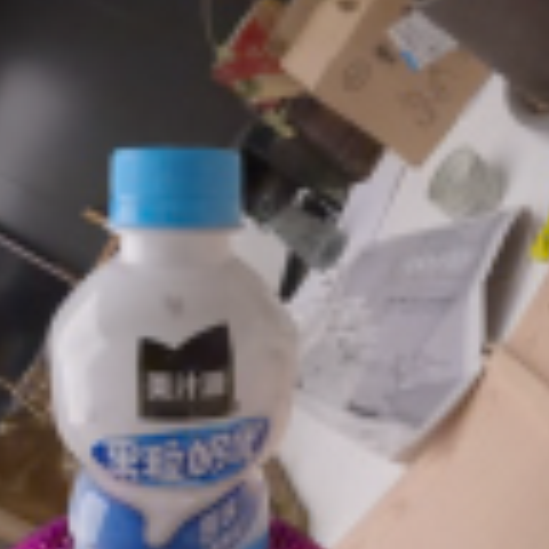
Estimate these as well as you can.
<question>Which one's further back, point 431,231 or point 191,208?</question>
<answer>point 431,231</answer>
<question>From the viewpoint of this shot, is point 208,380 under 20 centimeters away? Write 1 for yes and 0 for no.</question>
<answer>1</answer>
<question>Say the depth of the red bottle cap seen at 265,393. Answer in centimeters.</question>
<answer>Can't see any red bottle cap.</answer>
